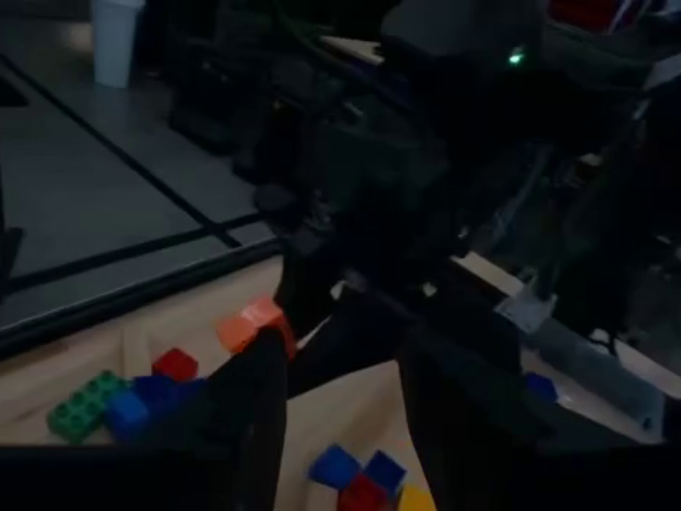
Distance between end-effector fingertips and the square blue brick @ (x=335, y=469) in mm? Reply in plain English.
336 mm from the fingertips.
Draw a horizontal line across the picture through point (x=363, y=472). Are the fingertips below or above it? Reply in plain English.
The fingertips appear above point (x=363, y=472) in the picture.
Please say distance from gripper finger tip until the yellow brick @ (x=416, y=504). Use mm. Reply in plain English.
Around 356 mm, I'd say.
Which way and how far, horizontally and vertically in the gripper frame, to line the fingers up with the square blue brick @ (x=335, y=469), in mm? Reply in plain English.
Move the gripper 16 mm right and 246 mm down.
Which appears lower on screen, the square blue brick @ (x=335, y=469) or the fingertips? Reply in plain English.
The square blue brick @ (x=335, y=469) is lower in the image.
